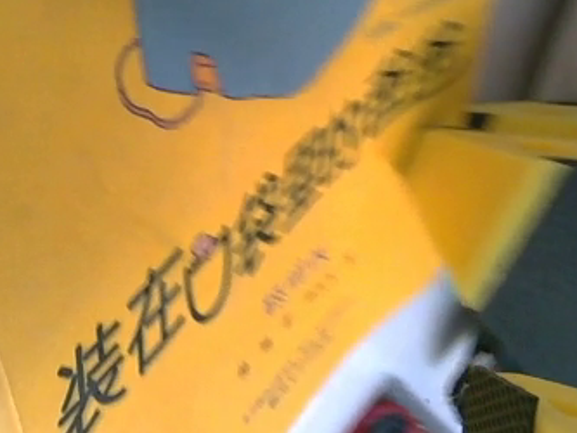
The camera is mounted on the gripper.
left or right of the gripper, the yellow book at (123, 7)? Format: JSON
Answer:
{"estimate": "left"}
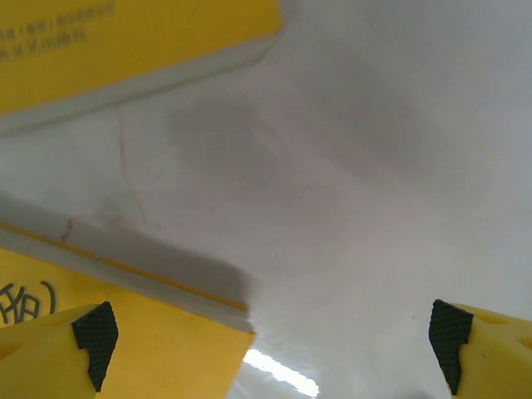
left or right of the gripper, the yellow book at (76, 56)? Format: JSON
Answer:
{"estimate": "left"}
